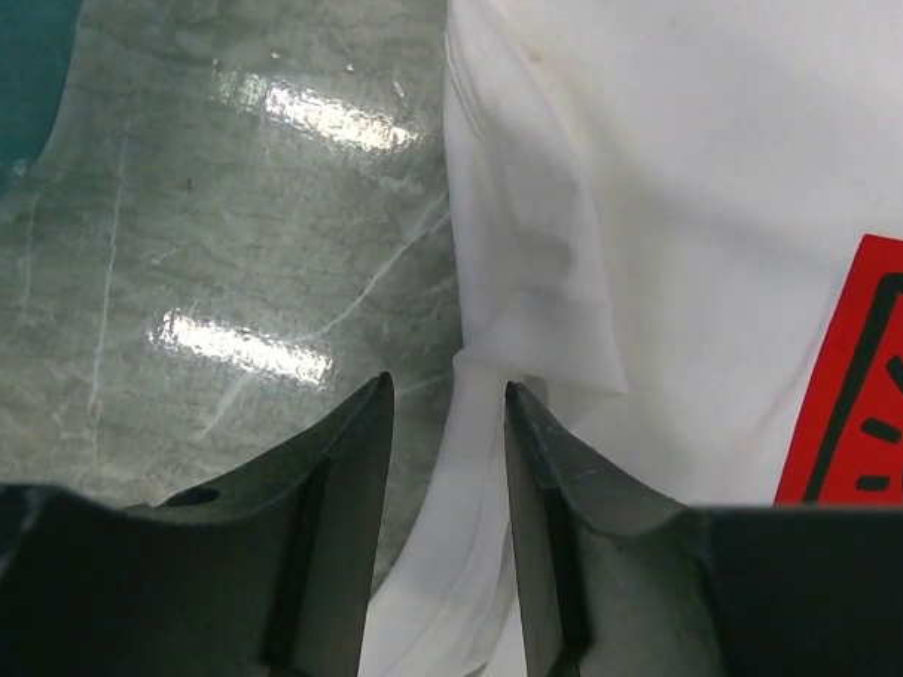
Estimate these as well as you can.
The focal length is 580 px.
Sideways distance, fingertips to the white cloth at pixel (683, 137)?
Answer: Right 7.0 cm.
How far away from the viewer does the white cloth at pixel (683, 137) sit?
Answer: 17.7 cm.
